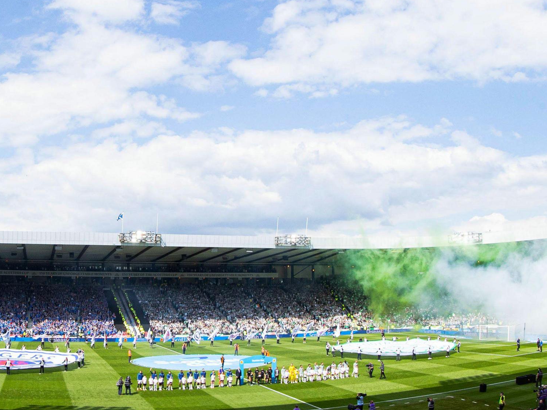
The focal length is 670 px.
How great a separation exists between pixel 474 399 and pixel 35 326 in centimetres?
4325

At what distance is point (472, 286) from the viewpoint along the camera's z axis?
82087 mm

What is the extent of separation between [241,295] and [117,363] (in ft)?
114

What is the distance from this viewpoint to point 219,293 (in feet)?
259

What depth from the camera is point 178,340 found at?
200 ft

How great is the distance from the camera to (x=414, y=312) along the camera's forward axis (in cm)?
7993

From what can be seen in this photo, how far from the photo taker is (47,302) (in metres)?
69.1

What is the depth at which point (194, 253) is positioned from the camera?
253 ft

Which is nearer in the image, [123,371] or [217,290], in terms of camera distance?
[123,371]

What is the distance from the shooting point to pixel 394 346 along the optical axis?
55.5 m

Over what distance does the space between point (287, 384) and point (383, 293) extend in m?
46.0

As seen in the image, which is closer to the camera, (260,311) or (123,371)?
(123,371)

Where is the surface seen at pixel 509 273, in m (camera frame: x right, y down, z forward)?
(25.47, 7.82, 81.14)

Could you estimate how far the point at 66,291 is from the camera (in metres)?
72.7

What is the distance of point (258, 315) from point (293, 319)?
3818 mm

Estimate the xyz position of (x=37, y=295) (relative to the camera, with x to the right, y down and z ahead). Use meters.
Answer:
(-25.99, 10.05, 70.35)

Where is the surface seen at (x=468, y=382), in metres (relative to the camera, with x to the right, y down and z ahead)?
(10.36, 9.87, 39.45)

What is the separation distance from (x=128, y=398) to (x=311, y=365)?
13.3 m

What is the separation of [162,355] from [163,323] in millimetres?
18508

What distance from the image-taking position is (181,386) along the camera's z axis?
36.5 m
